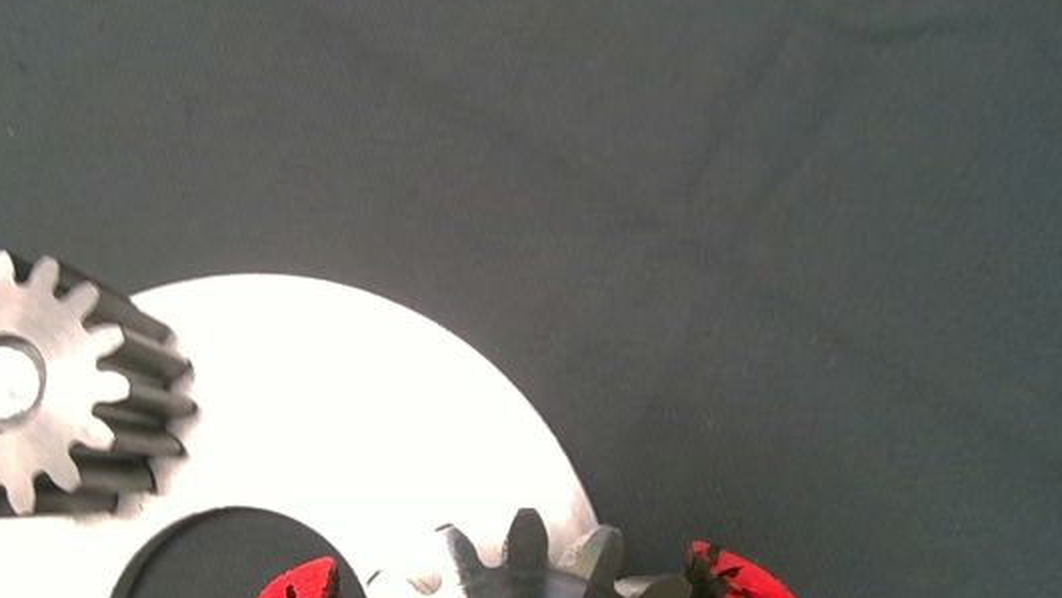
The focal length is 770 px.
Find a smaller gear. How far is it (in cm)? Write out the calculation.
Pixel: (35, 397)
Endpoints: (21, 260), (41, 510)
Apparent size = √((41 - 21)² + (510 - 260)²) = 251 px
True size ≈ 4.2 cm
Distance = focal length · true size / apparent size = 770 · 4.2 / 251 = 12.9 cm
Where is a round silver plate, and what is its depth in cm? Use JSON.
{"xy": [351, 421], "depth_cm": 14.6}
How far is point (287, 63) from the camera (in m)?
0.17
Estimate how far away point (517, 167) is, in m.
0.16
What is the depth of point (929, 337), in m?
0.15
